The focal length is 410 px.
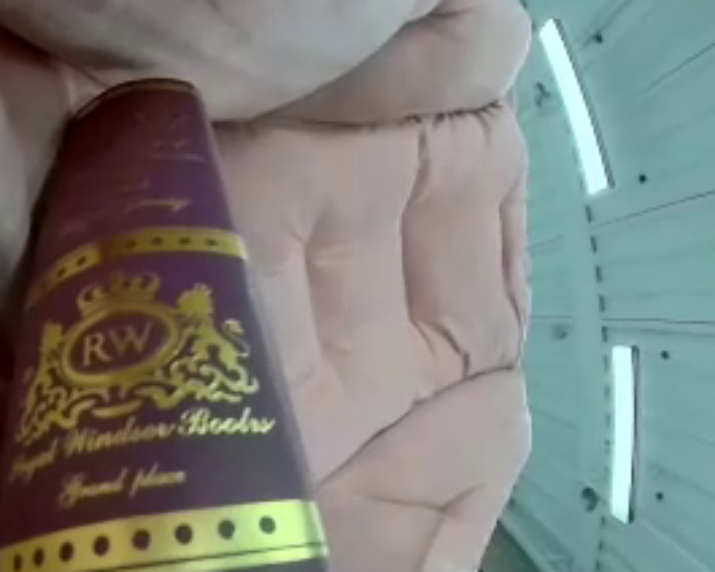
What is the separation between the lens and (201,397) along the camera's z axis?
3.44 inches

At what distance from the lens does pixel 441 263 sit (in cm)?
53.1

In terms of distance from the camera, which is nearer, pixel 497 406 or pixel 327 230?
pixel 327 230

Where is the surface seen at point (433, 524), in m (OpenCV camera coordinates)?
(0.103, 0.273, 0.438)

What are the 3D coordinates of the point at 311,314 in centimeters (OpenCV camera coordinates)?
(-4.5, 2.8, 41.6)

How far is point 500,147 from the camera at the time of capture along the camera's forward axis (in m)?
0.548

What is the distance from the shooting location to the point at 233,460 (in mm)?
82

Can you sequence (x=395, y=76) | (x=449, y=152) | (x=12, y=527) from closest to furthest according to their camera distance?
(x=12, y=527) < (x=395, y=76) < (x=449, y=152)

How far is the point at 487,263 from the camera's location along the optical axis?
56.1 centimetres

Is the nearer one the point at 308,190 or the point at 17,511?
the point at 17,511

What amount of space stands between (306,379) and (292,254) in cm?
12.2

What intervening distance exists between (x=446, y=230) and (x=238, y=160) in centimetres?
29.0

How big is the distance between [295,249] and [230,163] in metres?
0.104

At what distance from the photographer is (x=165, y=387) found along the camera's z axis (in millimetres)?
86

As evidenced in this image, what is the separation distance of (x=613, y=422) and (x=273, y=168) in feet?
11.962

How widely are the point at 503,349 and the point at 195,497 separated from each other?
0.604m

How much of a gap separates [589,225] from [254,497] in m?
3.908

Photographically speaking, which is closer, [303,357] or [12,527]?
[12,527]

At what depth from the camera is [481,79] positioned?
18.39 inches

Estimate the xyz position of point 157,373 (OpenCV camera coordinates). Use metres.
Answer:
(-0.047, 0.020, 0.087)

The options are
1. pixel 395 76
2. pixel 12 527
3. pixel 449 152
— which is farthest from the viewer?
pixel 449 152

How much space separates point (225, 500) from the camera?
7.4 centimetres

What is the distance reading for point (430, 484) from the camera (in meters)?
0.473
